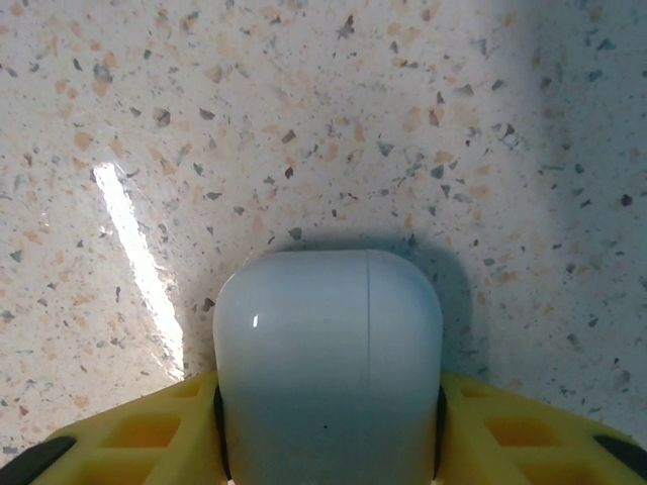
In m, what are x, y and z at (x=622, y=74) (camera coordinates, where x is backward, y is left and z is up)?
(-0.076, -0.058, 0.034)

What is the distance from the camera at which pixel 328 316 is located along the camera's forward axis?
0.07m

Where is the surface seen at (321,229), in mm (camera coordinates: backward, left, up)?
(-85, 1, 4)

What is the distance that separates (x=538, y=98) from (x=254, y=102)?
0.06 m

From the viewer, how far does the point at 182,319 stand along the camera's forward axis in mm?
91

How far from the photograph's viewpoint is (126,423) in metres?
0.07

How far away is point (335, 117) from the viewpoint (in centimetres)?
8.0

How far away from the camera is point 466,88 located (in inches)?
3.06

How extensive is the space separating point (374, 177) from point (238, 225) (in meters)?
0.03

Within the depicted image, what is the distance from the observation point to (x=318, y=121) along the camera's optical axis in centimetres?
8.0

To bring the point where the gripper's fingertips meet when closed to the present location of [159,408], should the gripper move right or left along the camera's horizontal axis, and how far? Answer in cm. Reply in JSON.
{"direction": "left", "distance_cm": 3.2}

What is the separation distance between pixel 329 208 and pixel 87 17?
0.06m

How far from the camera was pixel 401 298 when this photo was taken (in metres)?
0.07

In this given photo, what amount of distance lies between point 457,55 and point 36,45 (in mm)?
83

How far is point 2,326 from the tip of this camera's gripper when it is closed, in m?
0.08

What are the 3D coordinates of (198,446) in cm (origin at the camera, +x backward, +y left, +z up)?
(-6.2, 2.0, -3.2)

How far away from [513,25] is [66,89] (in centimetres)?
8.9

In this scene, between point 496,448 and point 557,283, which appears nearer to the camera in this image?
point 496,448

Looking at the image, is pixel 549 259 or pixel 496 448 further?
pixel 549 259

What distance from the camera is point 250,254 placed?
0.09m

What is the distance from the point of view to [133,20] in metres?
0.08

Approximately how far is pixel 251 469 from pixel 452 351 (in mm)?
50

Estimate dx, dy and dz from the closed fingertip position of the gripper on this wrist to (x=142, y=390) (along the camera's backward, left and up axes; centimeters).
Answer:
(-0.3, 4.6, -0.1)

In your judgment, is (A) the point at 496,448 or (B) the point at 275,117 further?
(B) the point at 275,117
